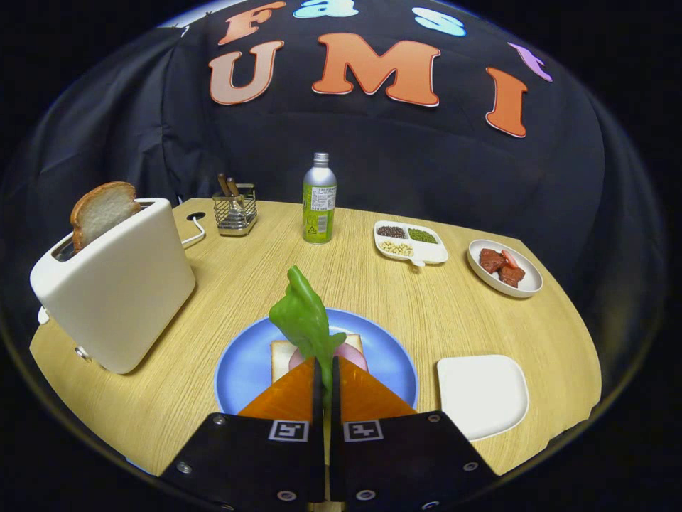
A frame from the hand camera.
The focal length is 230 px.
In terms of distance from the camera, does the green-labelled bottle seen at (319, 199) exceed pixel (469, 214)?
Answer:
no
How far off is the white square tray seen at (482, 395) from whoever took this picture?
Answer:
It's 190mm away.
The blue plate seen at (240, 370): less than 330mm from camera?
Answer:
yes
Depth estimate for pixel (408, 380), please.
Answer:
Roughly 199mm from the viewpoint.
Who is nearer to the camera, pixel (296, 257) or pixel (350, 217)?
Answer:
It looks like pixel (296, 257) is nearer.
